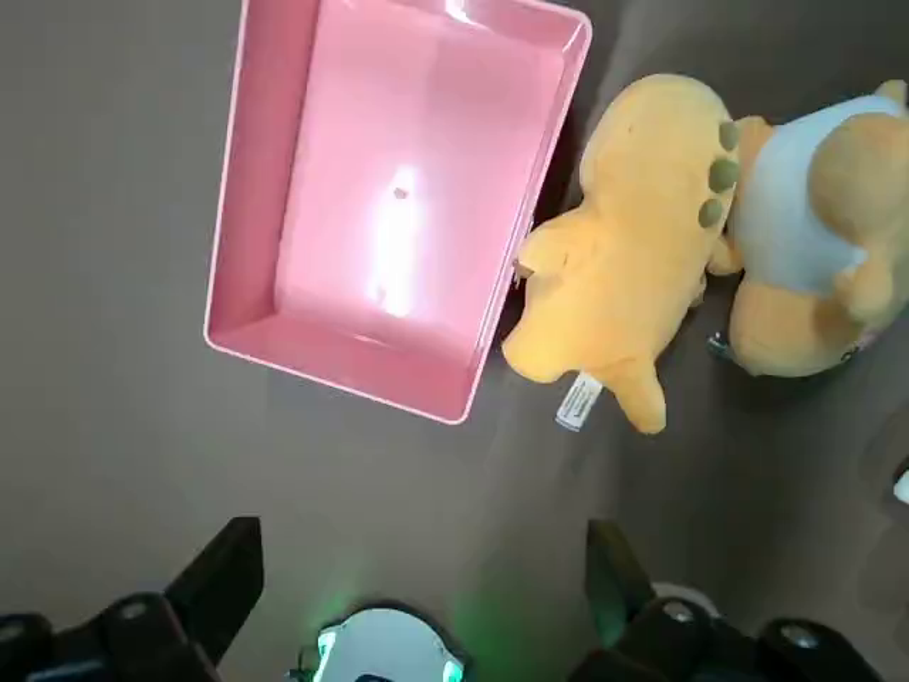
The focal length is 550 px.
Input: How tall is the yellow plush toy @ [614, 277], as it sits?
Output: 13.0 cm
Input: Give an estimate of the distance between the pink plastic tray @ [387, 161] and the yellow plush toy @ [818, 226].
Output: 35.0 cm
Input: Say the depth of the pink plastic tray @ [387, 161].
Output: 50.6 cm
